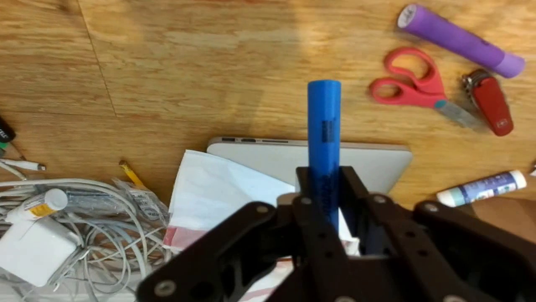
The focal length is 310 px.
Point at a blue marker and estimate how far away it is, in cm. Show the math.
Location: (324, 118)
Edge pixels: (308, 156), (339, 156)
Apparent size = 339 - 308 = 31 px
True size ≈ 1.6 cm
Depth = focal length * true size / apparent size = 310 * 1.6 / 31 = 16.0 cm
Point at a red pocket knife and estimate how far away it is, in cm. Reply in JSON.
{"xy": [494, 104], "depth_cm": 27.3}
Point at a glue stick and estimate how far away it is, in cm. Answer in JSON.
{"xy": [484, 188], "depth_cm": 37.7}
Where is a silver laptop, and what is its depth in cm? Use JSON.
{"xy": [372, 161], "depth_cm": 32.6}
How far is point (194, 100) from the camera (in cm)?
27.3
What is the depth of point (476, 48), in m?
0.231
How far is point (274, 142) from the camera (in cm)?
30.3
